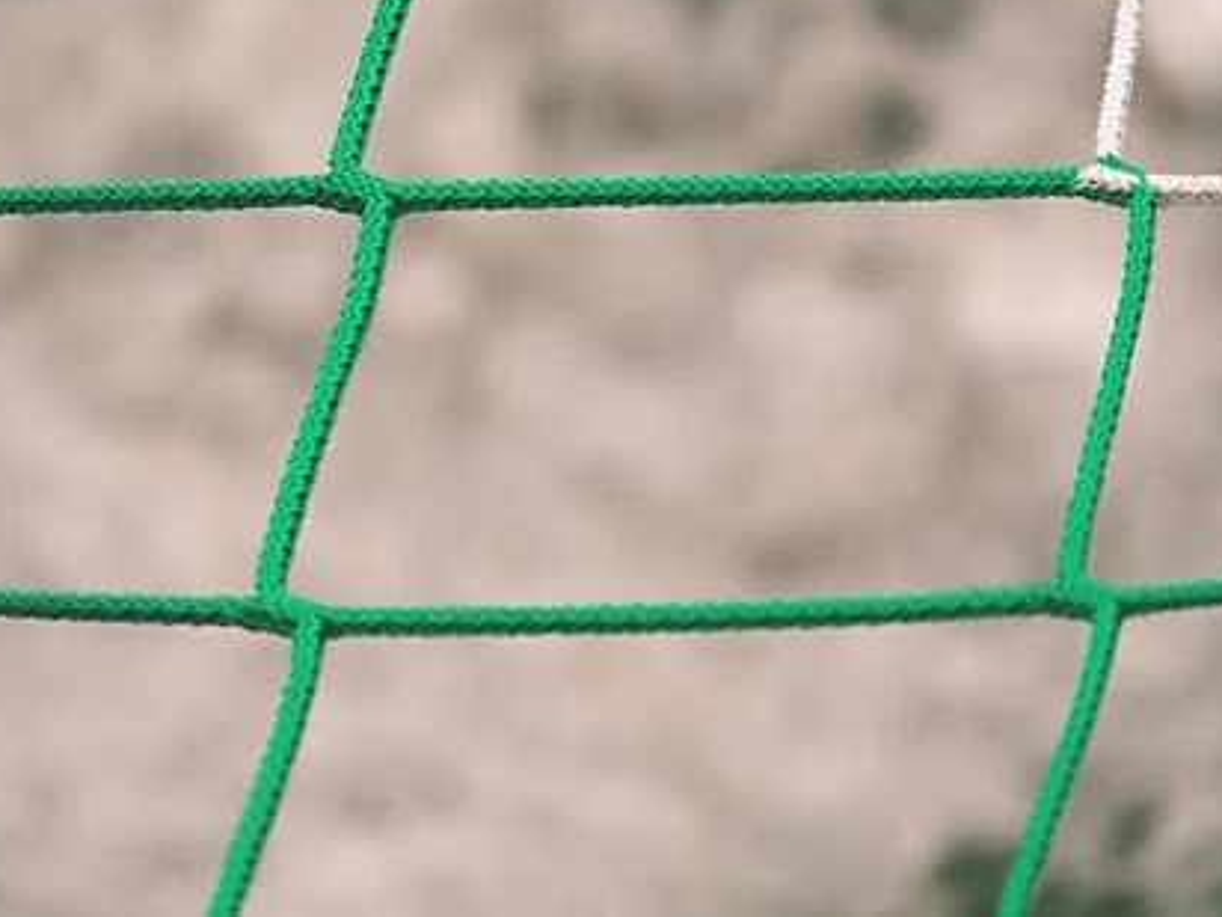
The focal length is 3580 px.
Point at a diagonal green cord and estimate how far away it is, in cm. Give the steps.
Pixel: (1110, 384)
Edge pixels: (1069, 580), (1146, 176)
Size in pixels = √((1146 − 1069)² + (580 − 176)²) = 411 px
Real size ≈ 7.0 cm
Depth = focal length × real size ÷ size in pixels = 3580 × 7.0 ÷ 411 = 61.0 cm
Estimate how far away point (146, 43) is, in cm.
65.2
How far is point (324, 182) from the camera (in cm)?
63.2
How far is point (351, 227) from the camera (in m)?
0.65
